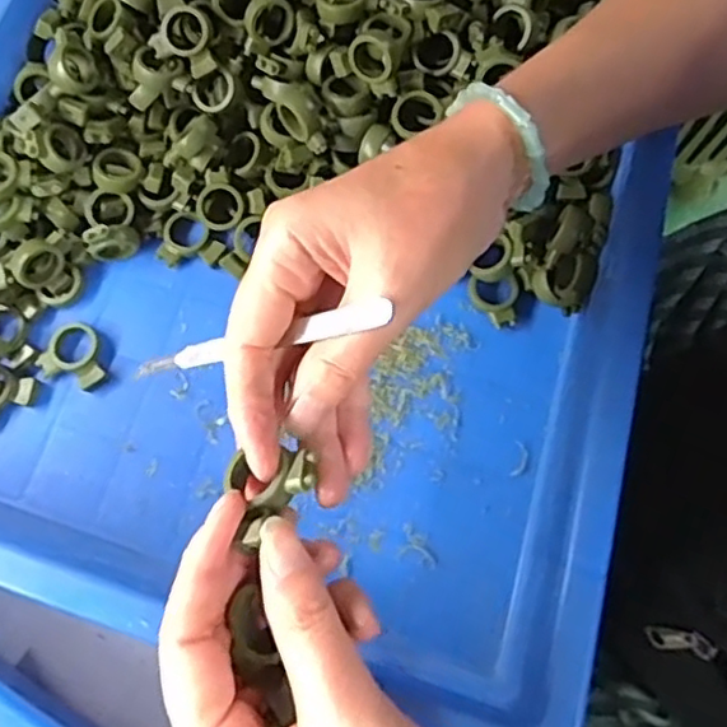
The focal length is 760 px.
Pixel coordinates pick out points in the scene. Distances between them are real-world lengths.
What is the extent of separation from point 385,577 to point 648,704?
19.0cm

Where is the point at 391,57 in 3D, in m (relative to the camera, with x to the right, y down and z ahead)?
(0.014, -0.156, 0.360)

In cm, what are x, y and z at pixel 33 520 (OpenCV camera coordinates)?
(-16.8, 7.5, 39.6)

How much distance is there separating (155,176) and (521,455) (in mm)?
244

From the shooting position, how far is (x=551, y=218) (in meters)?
0.391

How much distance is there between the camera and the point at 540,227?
0.391 m

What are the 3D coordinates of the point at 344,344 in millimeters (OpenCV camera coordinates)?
(-7, -9, 260)

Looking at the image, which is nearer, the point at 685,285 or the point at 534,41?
the point at 534,41

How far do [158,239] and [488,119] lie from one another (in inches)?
8.93

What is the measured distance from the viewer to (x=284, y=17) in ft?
1.245

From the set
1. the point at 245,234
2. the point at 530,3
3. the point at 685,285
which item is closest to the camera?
the point at 530,3

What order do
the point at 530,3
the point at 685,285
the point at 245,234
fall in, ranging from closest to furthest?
1. the point at 530,3
2. the point at 245,234
3. the point at 685,285

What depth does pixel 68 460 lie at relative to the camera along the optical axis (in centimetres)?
40.6

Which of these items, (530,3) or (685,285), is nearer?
(530,3)

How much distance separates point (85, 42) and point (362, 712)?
1.147ft

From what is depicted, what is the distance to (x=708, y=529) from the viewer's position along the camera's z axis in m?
0.414

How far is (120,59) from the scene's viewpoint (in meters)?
0.383

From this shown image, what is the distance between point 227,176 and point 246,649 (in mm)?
241

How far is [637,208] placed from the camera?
1.150ft

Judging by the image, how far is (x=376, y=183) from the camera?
26.0cm

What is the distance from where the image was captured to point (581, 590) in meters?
0.323

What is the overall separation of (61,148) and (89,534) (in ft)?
0.667
